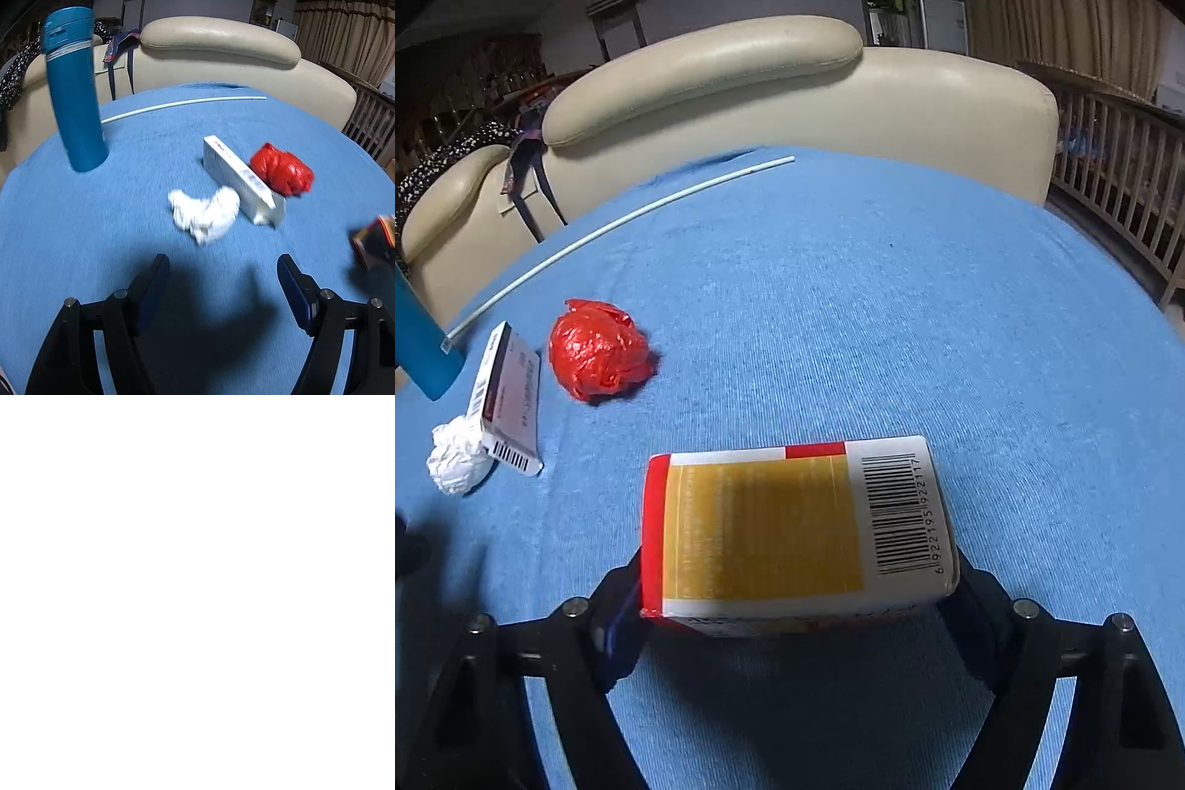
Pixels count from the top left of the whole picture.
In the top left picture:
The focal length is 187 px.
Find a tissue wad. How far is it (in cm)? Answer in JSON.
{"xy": [206, 213], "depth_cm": 14.7}
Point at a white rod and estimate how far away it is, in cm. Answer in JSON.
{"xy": [194, 100], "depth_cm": 38.9}
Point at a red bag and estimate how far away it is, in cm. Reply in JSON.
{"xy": [282, 173], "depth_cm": 20.5}
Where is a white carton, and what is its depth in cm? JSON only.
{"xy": [241, 180], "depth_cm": 17.3}
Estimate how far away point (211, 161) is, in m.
0.213
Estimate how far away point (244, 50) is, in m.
0.408
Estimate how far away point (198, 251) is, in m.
0.165
